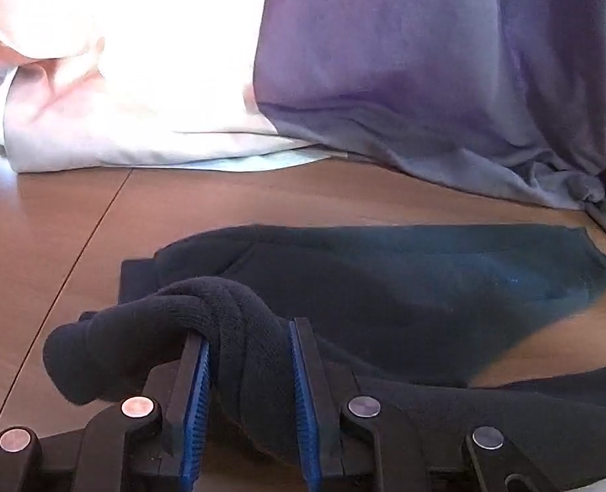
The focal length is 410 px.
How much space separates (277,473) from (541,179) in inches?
20.01

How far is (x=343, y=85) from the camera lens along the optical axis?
0.415 meters

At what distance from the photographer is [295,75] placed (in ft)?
1.392

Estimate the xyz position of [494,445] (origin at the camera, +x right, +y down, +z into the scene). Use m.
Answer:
(0.039, 0.039, 0.068)

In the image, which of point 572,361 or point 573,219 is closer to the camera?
point 572,361

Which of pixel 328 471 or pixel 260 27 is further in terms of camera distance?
pixel 260 27

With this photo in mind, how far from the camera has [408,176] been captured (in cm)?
50.8

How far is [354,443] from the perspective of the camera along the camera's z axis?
0.242 ft

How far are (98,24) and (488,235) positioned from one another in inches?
18.48

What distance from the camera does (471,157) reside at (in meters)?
0.491

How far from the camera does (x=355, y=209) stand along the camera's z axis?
1.457ft

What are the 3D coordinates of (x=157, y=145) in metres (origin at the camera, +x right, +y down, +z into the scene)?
(-0.164, -0.113, 0.432)

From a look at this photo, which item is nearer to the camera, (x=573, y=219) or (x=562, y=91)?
(x=562, y=91)

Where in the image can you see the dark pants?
(421, 287)

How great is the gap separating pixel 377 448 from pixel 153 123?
45.9cm

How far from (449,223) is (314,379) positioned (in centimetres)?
40.1

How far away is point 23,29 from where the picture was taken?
30.4 cm

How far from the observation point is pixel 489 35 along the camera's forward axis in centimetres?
35.2
